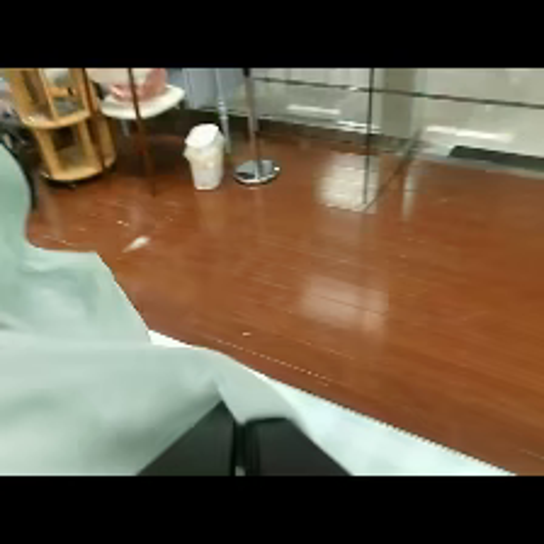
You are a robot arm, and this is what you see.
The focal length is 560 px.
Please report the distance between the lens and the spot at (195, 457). 13.9 cm
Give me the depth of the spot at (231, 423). 17.0 cm
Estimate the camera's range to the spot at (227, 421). 16.9 cm
